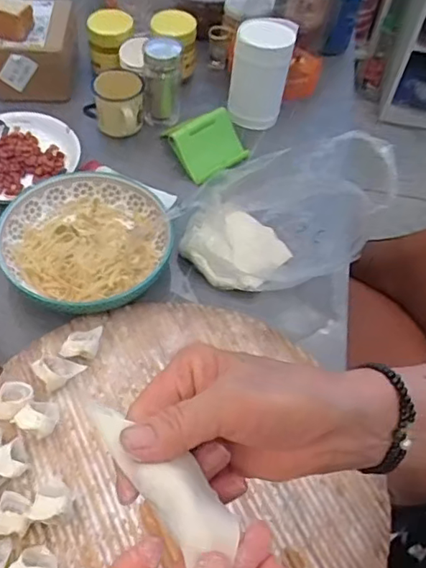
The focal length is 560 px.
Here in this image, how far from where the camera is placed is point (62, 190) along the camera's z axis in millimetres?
740

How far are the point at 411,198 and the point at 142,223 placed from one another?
139.4cm

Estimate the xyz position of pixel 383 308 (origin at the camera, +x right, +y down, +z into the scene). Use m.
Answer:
(0.294, 0.044, 0.995)

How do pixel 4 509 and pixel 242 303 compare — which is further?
pixel 242 303

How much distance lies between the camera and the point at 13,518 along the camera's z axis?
1.541 feet

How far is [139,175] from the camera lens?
2.551 ft

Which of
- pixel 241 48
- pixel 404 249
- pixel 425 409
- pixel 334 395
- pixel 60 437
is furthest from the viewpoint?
pixel 404 249

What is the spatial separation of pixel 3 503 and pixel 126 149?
0.526 m

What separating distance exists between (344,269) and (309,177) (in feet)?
0.385

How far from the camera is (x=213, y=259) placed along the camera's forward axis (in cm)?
67.3

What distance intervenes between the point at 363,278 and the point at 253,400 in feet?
2.648

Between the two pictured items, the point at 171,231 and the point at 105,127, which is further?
the point at 105,127

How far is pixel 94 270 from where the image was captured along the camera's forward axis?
25.67 inches

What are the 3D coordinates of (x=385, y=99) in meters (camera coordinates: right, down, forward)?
(0.616, -0.658, 2.151)

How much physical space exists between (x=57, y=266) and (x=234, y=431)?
465 millimetres

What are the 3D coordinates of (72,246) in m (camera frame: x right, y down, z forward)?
(-0.172, -0.045, 0.679)

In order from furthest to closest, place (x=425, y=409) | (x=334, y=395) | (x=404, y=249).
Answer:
1. (x=404, y=249)
2. (x=425, y=409)
3. (x=334, y=395)

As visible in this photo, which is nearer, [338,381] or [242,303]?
[338,381]

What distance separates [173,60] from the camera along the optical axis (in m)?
0.807

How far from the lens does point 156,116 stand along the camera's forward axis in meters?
0.880

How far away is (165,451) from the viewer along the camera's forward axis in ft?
0.803

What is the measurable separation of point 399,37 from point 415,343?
1.758 m

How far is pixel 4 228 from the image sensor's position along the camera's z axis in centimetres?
68.6
